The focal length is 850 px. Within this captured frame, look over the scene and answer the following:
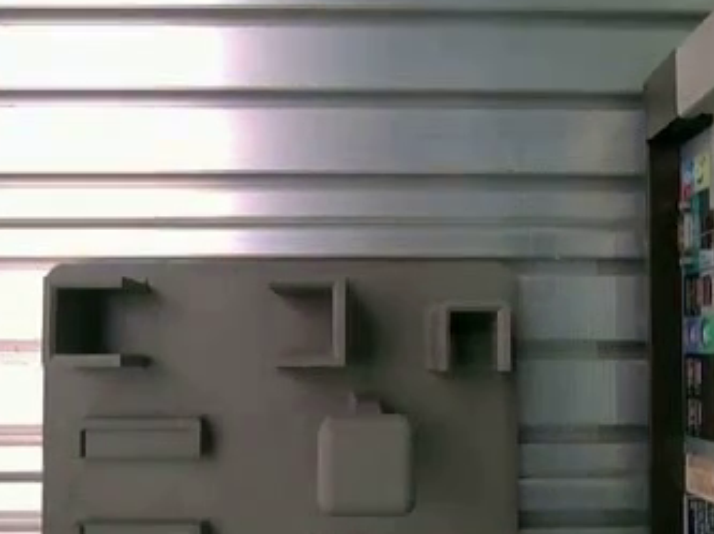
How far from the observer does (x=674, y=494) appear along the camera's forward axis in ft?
1.223

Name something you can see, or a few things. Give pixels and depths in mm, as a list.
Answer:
- grey fixture [279,438]: 389 mm

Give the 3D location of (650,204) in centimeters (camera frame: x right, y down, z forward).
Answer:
(13.4, -2.8, 38.5)

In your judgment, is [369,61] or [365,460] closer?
[365,460]

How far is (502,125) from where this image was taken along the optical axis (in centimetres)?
40.8

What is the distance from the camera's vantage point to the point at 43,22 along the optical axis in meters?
0.418

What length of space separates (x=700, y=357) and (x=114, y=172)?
279 mm

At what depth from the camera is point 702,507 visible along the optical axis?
0.363m

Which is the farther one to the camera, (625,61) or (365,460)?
(625,61)

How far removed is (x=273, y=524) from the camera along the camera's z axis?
385mm

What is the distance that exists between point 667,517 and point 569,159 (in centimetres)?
17.2

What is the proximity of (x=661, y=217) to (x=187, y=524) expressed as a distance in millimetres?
254

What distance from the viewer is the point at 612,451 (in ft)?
1.286

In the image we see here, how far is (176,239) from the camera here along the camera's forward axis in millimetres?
406

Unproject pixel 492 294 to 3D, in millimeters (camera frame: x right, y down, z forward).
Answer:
(63, 13, 395)

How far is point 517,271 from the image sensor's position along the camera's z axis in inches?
15.80

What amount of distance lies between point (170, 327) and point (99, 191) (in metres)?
0.073
